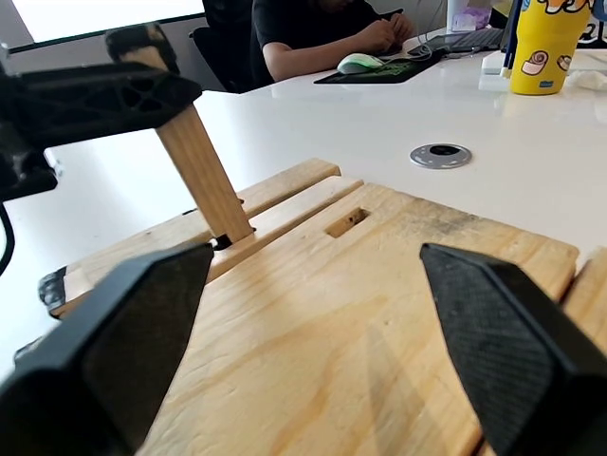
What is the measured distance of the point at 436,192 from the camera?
0.809 feet

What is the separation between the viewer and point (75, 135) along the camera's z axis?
0.119m

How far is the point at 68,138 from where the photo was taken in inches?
4.67

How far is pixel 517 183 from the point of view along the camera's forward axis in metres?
0.239

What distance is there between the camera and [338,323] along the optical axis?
129 millimetres

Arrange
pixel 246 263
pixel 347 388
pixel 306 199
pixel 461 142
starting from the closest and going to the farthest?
1. pixel 347 388
2. pixel 246 263
3. pixel 306 199
4. pixel 461 142

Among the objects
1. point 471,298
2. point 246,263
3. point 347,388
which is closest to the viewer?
point 471,298

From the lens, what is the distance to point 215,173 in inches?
6.68

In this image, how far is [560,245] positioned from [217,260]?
0.188m

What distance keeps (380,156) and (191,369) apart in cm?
28.2

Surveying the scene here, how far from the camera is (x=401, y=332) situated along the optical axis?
0.120 metres

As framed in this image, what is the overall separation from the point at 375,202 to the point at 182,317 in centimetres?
15.6

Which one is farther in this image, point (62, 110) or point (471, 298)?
point (62, 110)

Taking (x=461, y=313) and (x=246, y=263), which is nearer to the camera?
(x=461, y=313)

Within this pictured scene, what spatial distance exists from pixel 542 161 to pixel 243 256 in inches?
10.98

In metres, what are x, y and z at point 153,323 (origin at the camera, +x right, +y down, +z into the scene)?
(-0.036, 0.019, 0.068)

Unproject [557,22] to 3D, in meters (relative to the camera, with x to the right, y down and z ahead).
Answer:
(0.321, -0.281, 0.357)

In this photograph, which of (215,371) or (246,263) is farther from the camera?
(246,263)

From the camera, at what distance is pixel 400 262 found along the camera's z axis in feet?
0.502

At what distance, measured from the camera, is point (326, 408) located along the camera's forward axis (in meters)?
0.102

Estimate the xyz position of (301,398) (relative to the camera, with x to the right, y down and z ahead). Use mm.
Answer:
(-2, 57, 106)

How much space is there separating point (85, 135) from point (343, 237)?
0.446 feet

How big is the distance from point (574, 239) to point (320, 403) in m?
0.191
